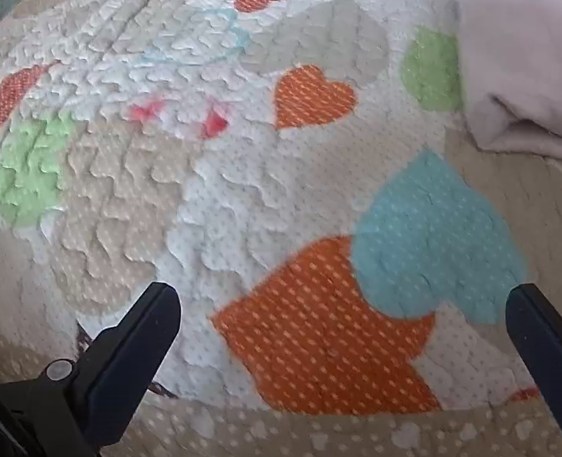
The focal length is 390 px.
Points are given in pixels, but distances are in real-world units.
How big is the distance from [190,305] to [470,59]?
0.21 m

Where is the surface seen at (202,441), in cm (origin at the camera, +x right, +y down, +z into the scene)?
(-3.9, 9.7, 15.5)

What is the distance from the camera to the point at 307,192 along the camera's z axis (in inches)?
7.75

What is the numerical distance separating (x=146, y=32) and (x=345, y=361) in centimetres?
31.7

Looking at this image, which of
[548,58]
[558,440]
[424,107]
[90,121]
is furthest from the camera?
[90,121]

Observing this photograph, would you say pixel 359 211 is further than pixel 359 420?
Yes

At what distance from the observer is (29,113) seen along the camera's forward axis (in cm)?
25.7

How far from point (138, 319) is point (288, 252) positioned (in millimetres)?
98

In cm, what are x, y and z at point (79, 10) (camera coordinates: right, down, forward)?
(-24.0, -23.0, 34.5)

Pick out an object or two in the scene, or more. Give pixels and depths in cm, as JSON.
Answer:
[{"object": "folded pale pink cloth", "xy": [550, 54], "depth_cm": 16.2}, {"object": "heart-patterned quilt", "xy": [224, 161], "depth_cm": 21.2}]

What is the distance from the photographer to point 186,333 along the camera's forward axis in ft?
0.56

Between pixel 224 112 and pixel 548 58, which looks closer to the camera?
pixel 548 58

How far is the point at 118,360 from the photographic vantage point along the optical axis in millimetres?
80

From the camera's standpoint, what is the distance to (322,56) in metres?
0.26

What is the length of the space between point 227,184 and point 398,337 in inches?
4.53

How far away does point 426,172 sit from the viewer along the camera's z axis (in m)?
0.19

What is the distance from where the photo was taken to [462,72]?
0.20 m

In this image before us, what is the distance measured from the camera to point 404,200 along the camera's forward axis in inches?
7.29
